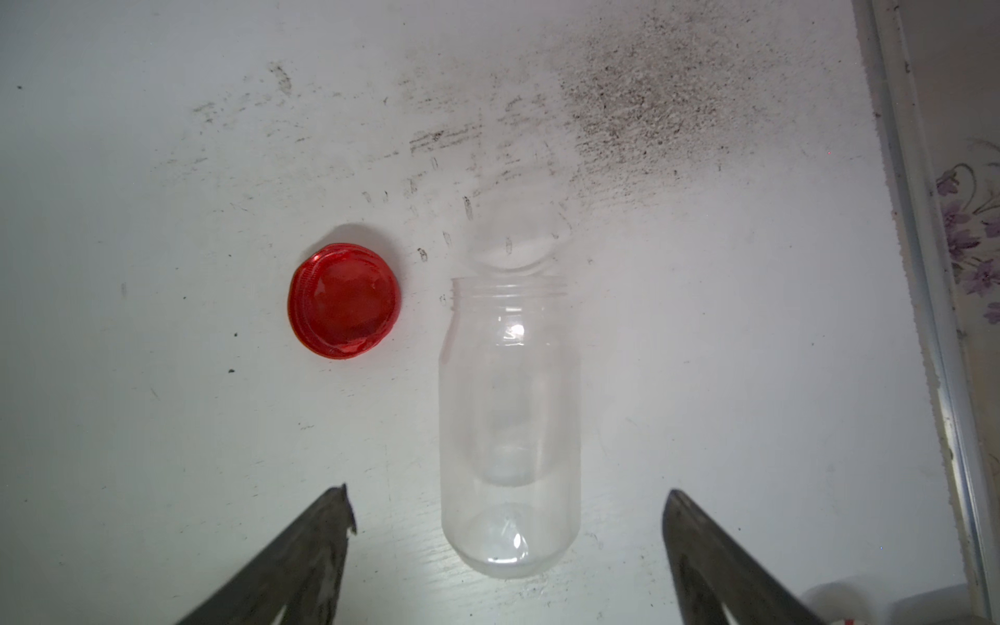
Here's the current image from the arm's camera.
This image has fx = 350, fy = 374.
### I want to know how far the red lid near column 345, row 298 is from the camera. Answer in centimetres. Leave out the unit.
21.6

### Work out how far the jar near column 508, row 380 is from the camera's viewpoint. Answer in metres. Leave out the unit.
0.223

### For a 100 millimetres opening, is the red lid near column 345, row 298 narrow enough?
yes

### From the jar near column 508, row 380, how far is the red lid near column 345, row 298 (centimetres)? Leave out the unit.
11.2

